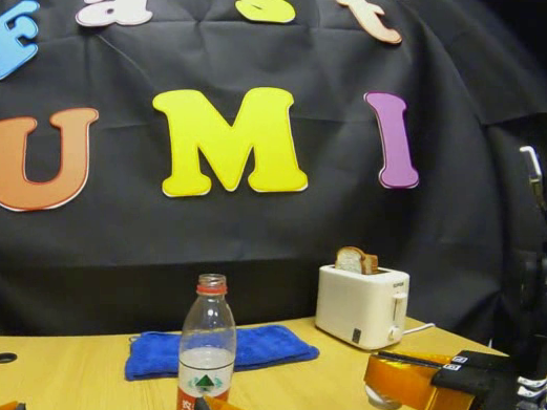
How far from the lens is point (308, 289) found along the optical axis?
2.623 ft

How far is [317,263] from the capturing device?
0.80 meters

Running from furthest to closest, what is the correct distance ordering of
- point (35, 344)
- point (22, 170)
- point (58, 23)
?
point (58, 23) → point (22, 170) → point (35, 344)

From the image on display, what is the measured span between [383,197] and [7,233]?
922mm

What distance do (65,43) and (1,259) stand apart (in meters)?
0.72

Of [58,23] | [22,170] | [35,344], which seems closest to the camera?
[35,344]

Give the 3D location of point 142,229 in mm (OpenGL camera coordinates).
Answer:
(-279, -57, -676)

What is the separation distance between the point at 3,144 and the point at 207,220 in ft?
1.77

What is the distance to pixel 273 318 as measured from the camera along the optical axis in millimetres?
779

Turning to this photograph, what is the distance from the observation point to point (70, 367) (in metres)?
0.42

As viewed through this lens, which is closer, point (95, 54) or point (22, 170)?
point (22, 170)

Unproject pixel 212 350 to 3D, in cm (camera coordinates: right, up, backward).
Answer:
(-4.9, -15.3, -28.4)

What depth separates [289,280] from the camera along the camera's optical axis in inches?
30.65

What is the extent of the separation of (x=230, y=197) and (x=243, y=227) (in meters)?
0.08

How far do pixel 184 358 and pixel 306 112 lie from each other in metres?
0.73

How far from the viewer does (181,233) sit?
0.70m

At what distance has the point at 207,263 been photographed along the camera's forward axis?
70.8 cm

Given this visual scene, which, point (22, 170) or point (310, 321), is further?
point (310, 321)

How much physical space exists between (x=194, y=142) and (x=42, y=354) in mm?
615

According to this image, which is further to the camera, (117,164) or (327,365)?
(117,164)

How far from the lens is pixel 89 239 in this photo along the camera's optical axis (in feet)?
2.07

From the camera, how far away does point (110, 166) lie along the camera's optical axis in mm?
685

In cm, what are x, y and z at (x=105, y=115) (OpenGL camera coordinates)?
(-37.4, 25.9, -71.4)
